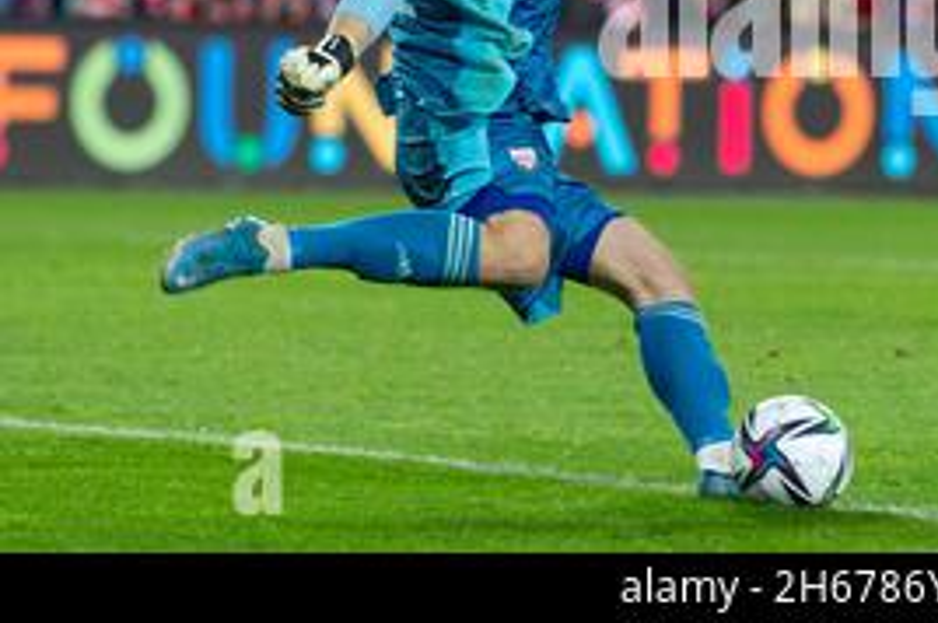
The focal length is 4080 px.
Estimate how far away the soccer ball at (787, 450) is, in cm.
1004.7
